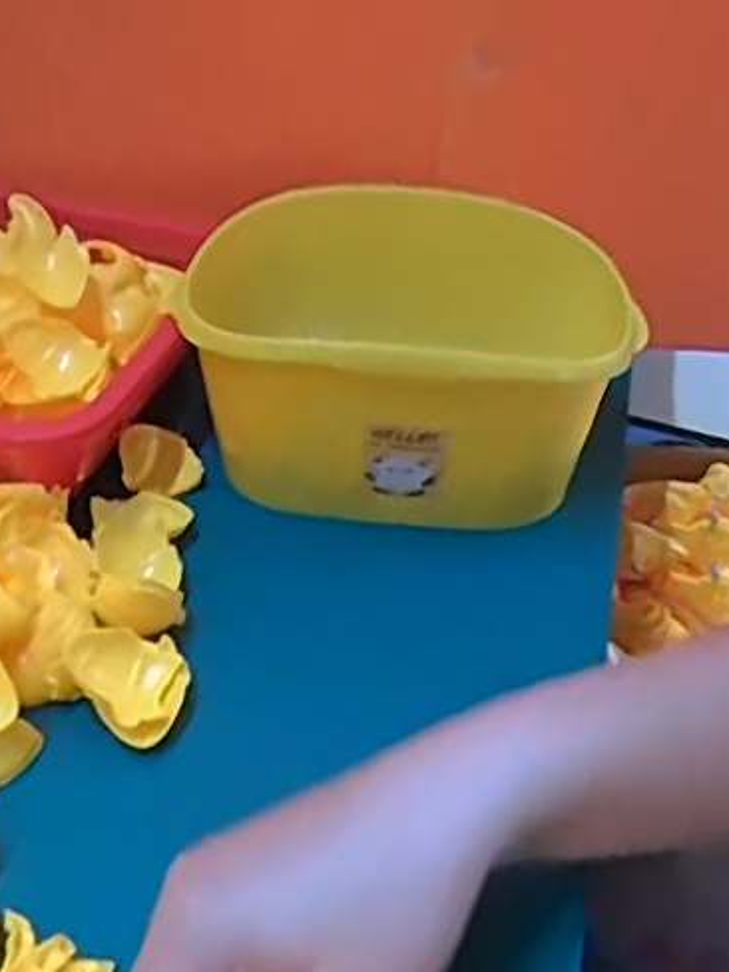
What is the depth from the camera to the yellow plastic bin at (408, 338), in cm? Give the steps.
Edge pixels: (175, 320), (647, 323)
Actual size across the line of sight ~ 23.2 cm
Size in pixels = sqrt((647 - 175)**2 + (323 - 320)**2) = 472 px
Focal length ~ 1120 px
Depth = focal length * actual size / size in pixels = 1120 * 23.2 / 472 = 55.1 cm
